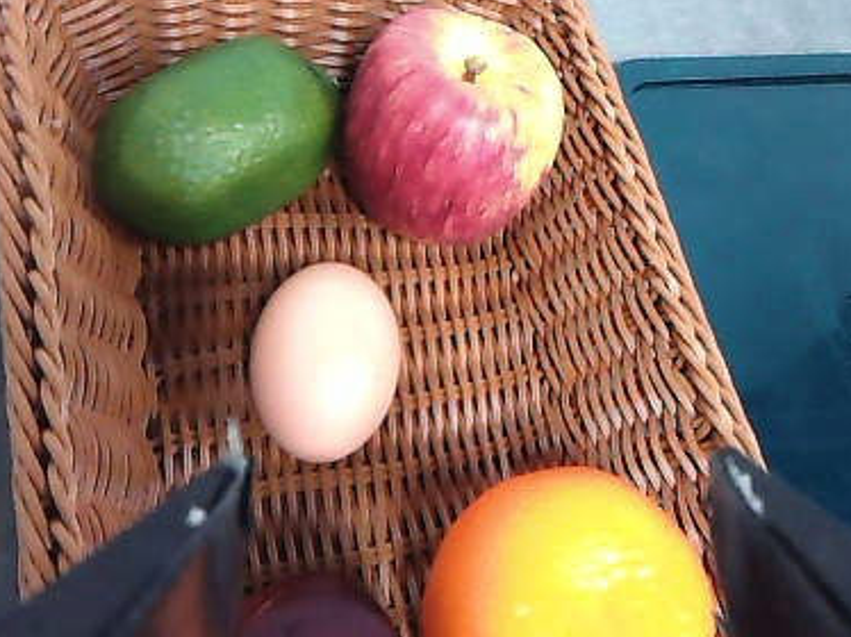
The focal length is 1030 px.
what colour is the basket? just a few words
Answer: warm brown
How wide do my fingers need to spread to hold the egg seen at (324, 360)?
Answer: Around 43 mm, I'd say.
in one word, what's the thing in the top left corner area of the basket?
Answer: avocado
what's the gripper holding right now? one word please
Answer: nothing
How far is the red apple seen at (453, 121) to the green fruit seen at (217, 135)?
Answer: Around 70 mm, point to point.
